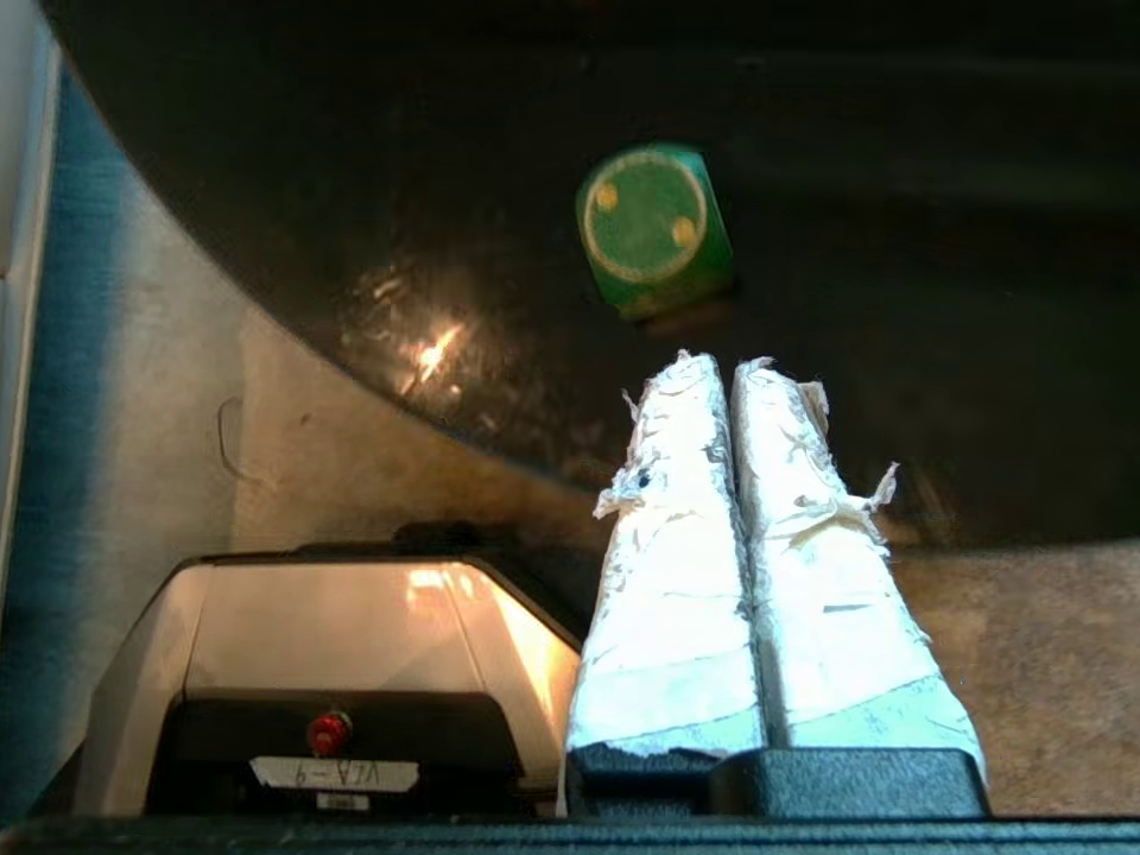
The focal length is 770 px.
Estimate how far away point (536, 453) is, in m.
0.334
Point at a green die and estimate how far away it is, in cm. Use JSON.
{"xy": [648, 211], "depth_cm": 27.7}
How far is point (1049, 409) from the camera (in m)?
0.300
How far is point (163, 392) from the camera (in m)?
0.877
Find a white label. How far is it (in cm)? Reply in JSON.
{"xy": [290, 773], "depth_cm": 56.8}
